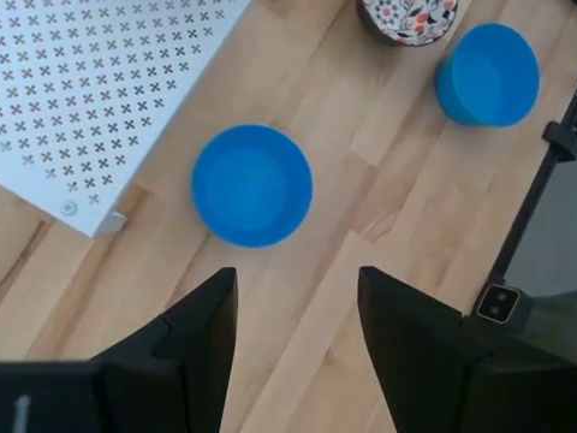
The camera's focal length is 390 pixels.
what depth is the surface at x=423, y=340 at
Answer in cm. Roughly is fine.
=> 7 cm
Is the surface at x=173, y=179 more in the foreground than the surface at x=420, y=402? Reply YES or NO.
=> NO
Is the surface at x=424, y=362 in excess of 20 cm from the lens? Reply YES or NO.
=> NO
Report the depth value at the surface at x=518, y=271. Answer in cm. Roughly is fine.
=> 53 cm
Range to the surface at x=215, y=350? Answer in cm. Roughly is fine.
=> 8 cm
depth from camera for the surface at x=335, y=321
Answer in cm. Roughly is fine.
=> 45 cm
